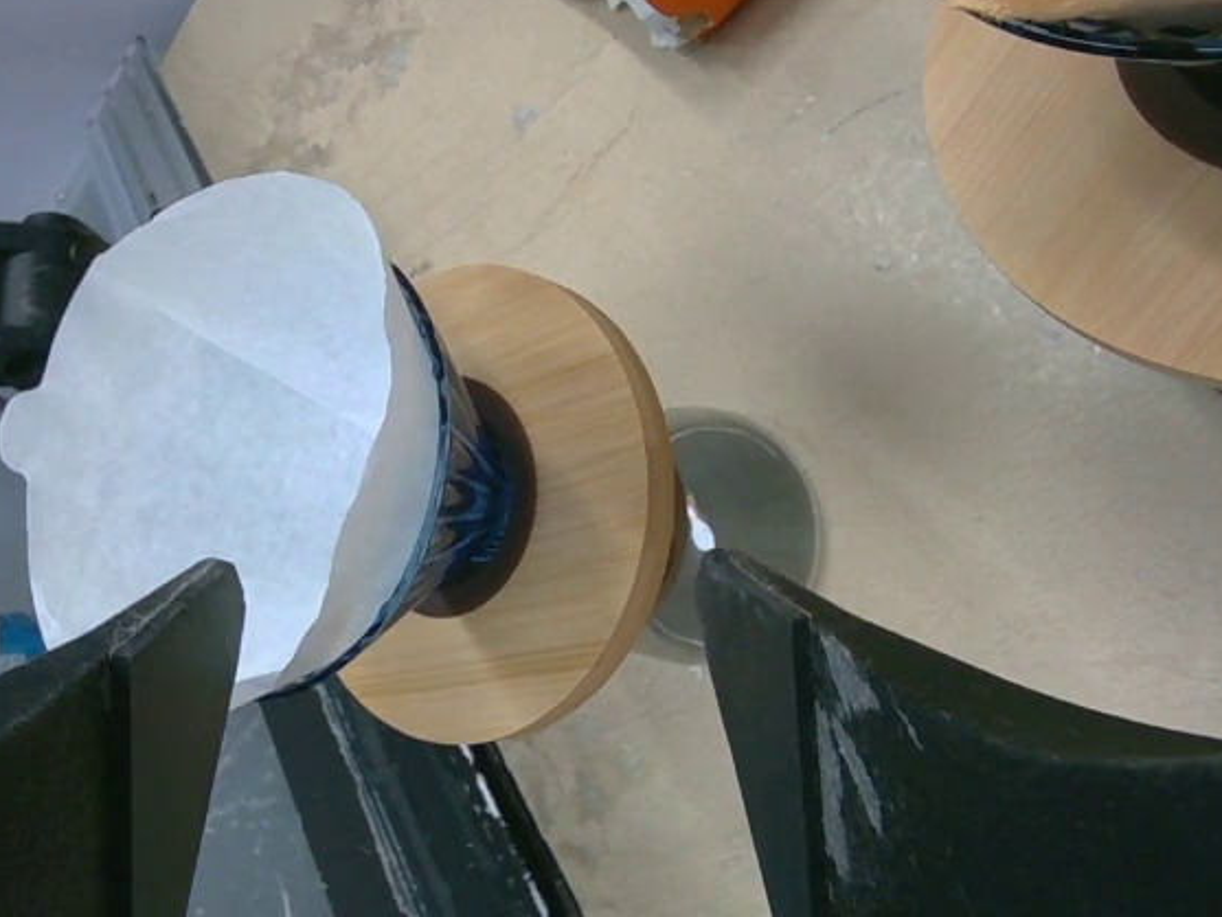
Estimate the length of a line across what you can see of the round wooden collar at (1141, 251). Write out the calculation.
Physical size ≈ 2.9 cm
Opposite edges: (1099, 344), (1185, 154)
Size in pixels = √((1185 − 1099)² + (344 − 154)²) = 209 px
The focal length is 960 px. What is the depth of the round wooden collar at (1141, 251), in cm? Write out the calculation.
Depth = focal length × physical size / size in pixels = 960 × 2.9 / 209 = 13.3 cm
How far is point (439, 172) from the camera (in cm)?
44.6
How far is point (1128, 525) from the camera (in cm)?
25.7
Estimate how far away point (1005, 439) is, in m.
0.28
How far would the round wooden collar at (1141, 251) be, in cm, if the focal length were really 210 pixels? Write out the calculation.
Depth = focal length × physical size / size in pixels = 210 × 2.9 / 209 = 2.9 cm
